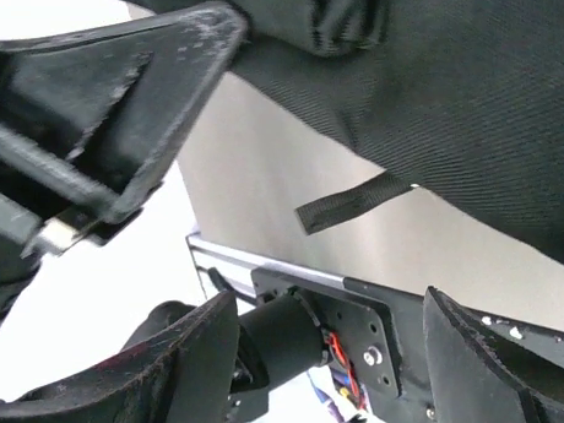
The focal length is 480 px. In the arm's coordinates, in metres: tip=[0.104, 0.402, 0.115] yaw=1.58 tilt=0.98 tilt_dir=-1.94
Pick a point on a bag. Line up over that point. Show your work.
Bag: pixel (541, 85)
Where the gripper would land: (536, 208)
Gap right in the image ≈ 0.032 m
Gap up in the image ≈ 0.069 m
Image right, in the arm's axes = (cos(yaw), sin(yaw)) = (cos(1.58), sin(1.58)) = (-0.009, 1.000)
Image up, in the arm's axes = (-sin(yaw), cos(yaw)) = (-1.000, -0.009)
Move = gap right × image right + gap up × image up = 0.032 × (-0.009, 1.000) + 0.069 × (-1.000, -0.009) = (-0.069, 0.031) m
Target = tip + move = (0.104, 0.402) + (-0.069, 0.031) = (0.035, 0.433) m
Distance to move = √((-0.069)² + 0.031²) = 0.076 m
Lined up already (within 0.02 m)? 0.076 ≥ 0.02, so no
